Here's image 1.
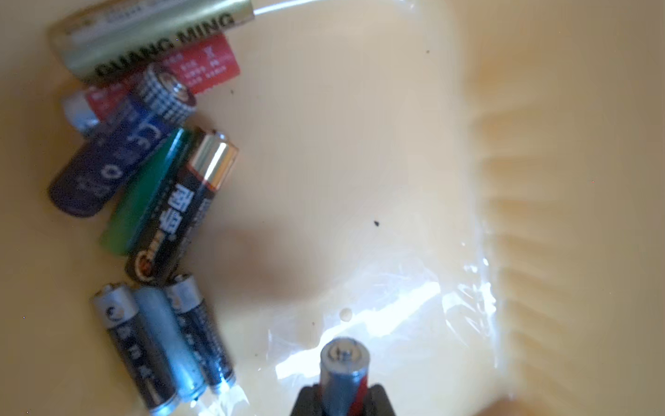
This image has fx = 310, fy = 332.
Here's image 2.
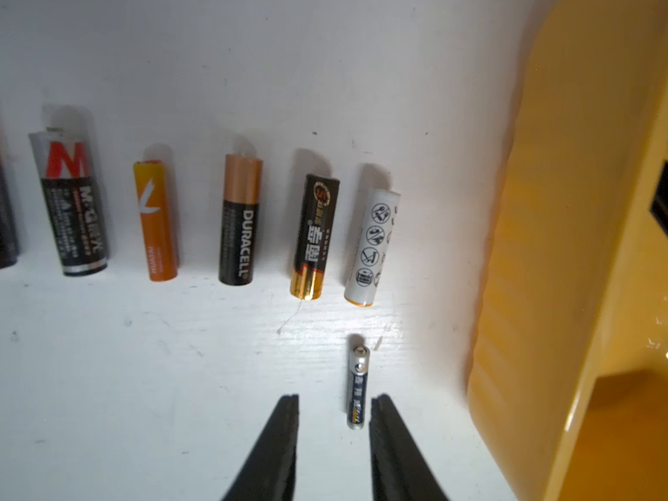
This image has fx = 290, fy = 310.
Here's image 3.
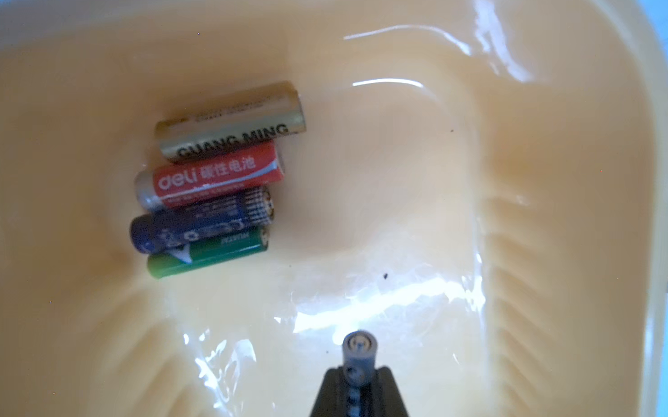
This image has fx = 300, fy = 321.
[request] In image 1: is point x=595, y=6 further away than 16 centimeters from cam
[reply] No
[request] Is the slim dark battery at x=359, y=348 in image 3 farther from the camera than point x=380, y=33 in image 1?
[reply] No
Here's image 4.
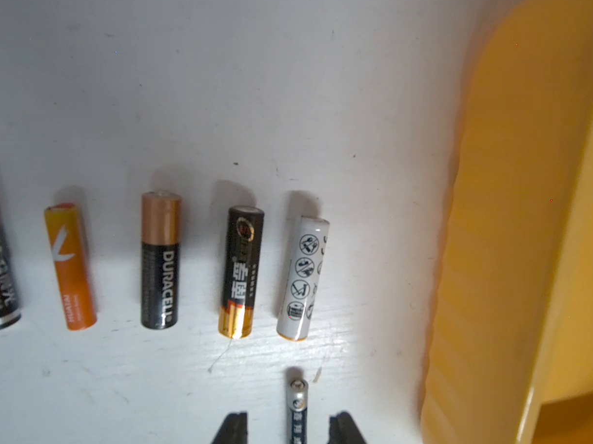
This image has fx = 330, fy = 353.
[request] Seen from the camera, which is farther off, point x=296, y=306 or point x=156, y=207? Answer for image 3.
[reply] Point x=296, y=306
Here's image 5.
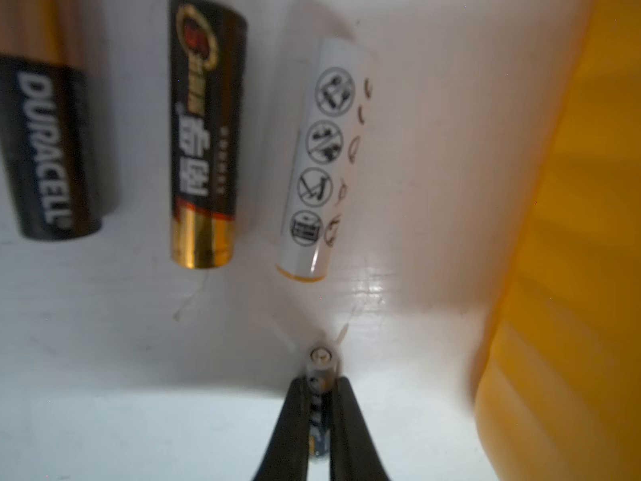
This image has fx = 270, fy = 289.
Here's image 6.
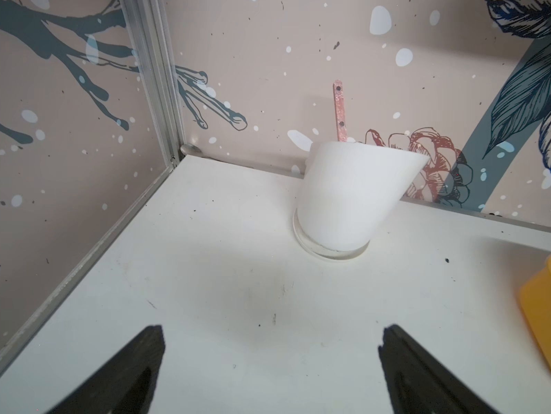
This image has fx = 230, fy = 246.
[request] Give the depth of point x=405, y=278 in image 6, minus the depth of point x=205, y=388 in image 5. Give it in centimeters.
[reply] 23.4 centimeters
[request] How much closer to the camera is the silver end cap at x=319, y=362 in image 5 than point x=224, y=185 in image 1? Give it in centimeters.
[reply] 2.6 centimeters
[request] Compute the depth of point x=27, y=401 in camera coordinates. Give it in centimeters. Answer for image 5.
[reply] 8.4 centimeters
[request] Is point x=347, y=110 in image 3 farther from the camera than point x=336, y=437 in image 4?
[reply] Yes
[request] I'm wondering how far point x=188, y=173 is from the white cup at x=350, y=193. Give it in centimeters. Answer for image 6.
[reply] 31.0 centimeters
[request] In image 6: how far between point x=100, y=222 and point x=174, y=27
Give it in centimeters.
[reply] 33.1 centimeters
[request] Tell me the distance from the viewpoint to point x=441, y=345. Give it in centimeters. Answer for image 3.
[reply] 14.6 centimeters
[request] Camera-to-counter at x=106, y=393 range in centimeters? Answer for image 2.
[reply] 13.5 centimeters
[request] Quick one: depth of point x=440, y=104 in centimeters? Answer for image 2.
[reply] 12.0 centimeters
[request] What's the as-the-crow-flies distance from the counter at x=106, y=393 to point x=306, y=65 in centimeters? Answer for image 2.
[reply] 16.0 centimeters
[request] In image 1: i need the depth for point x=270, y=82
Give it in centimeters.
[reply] 11.0 centimeters
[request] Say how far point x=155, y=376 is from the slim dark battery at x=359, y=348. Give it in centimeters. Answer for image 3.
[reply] 9.0 centimeters
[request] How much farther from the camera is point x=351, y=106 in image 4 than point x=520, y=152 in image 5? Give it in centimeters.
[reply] 6.1 centimeters
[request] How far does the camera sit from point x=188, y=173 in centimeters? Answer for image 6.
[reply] 43.6 centimeters
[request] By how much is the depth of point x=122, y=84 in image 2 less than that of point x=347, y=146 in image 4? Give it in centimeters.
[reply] 3.3 centimeters
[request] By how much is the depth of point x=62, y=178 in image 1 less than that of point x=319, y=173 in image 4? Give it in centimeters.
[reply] 4.8 centimeters
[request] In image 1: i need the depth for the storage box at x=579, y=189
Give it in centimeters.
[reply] 9.4 centimeters
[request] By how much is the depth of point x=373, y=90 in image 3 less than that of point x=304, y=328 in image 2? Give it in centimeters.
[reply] 2.8 centimeters
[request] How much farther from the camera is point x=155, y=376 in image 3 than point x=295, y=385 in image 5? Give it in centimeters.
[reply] 3.6 centimeters
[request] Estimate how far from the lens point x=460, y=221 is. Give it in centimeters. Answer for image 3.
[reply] 13.0 centimeters
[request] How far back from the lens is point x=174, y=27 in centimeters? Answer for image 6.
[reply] 39.3 centimeters
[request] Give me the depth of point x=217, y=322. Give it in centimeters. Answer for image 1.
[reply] 11.8 centimeters
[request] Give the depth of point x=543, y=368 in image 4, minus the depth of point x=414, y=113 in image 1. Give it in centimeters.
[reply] -2.7 centimeters
